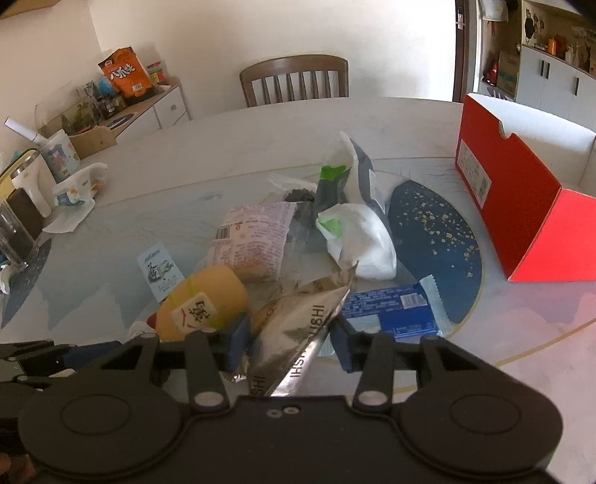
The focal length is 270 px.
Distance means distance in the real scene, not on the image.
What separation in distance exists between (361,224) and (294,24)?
1149 mm

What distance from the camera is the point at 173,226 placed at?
1.031 ft

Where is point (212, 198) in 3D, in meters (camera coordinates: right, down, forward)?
(-0.101, -0.071, 0.340)

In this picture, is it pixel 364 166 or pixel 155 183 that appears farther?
pixel 155 183

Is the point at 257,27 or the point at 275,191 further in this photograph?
the point at 257,27

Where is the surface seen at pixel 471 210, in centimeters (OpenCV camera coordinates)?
(20.4, -5.0, 26.6)

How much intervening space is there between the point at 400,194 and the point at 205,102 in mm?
1156

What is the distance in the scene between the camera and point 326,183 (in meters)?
0.23

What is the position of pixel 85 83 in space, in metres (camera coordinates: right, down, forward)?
(-0.871, -0.720, 0.754)

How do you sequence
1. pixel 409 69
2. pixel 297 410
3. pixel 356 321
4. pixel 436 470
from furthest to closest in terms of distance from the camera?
pixel 409 69 → pixel 356 321 → pixel 297 410 → pixel 436 470

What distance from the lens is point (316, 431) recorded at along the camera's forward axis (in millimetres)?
47

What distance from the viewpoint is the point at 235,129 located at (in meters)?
0.49

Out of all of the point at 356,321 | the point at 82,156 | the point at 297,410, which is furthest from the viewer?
the point at 82,156

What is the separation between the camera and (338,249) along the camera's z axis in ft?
0.71

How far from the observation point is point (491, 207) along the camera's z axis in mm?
230

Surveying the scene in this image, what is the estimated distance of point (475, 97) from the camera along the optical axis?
24.7 centimetres

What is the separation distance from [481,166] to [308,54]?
1050 mm

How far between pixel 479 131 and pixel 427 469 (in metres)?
0.33

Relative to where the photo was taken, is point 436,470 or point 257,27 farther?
point 257,27

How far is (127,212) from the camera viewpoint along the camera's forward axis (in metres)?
0.36

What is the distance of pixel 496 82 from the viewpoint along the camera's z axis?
1.74 metres

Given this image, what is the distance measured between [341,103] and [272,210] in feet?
1.38

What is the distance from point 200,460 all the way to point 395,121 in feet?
1.73
